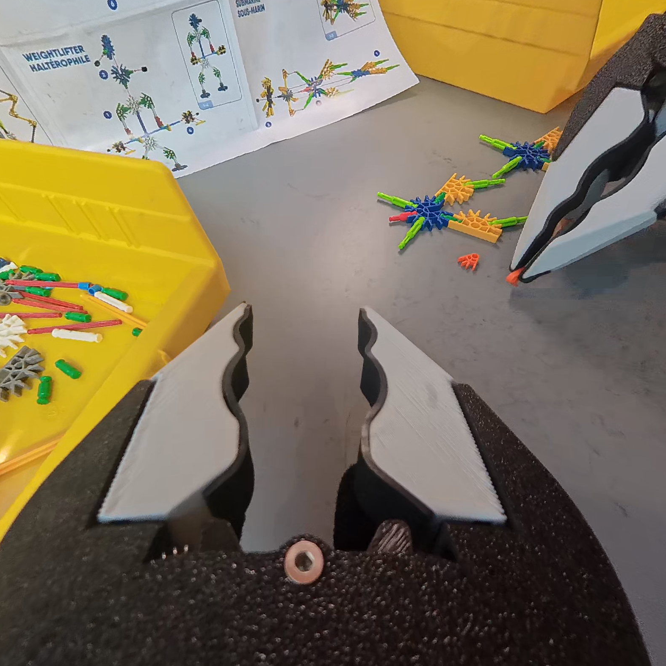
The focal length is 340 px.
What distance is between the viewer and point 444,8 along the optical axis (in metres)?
0.375

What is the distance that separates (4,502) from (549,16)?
53.1 centimetres

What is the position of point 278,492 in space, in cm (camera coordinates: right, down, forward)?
(-2.9, 8.2, 16.9)

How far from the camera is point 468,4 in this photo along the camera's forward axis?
1.174ft

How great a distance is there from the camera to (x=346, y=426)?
189 millimetres

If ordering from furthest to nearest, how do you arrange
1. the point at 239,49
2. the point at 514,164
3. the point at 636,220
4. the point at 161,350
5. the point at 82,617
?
1. the point at 239,49
2. the point at 514,164
3. the point at 636,220
4. the point at 161,350
5. the point at 82,617

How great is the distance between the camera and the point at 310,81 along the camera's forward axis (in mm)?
391

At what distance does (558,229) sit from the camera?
0.241m

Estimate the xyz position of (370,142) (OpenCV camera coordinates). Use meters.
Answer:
(0.036, -0.193, 0.360)

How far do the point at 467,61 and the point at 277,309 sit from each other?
14.33 inches

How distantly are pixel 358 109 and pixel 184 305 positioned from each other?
1.108 feet

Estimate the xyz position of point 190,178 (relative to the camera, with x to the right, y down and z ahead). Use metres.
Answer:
(-0.143, -0.152, 0.335)

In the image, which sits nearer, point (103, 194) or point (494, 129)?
point (103, 194)

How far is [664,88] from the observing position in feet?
0.632

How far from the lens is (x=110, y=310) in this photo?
229 mm

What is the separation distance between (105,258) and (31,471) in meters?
0.133

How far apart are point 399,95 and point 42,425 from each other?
47.0cm

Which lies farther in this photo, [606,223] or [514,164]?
[514,164]

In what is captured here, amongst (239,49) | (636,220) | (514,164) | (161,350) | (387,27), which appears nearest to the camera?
(161,350)

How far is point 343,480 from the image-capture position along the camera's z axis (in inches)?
6.78

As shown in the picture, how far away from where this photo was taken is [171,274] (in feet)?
0.680

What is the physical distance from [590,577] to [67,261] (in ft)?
1.001

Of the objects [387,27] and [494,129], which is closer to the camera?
[494,129]
